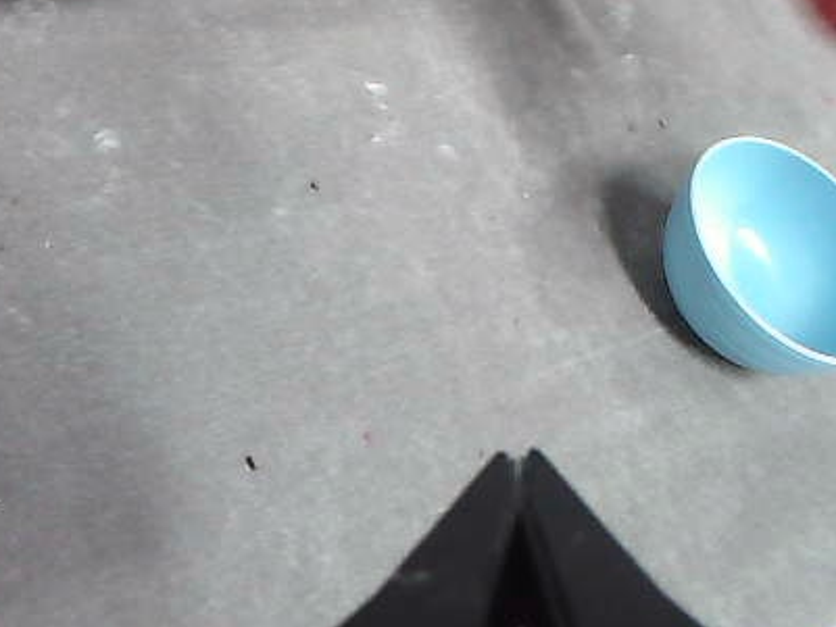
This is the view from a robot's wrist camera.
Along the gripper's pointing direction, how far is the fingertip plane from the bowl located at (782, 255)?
35.6 cm

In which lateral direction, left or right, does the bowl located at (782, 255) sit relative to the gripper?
Right

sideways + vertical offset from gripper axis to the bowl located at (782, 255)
Right: 13.6 cm, then down: 10.5 cm

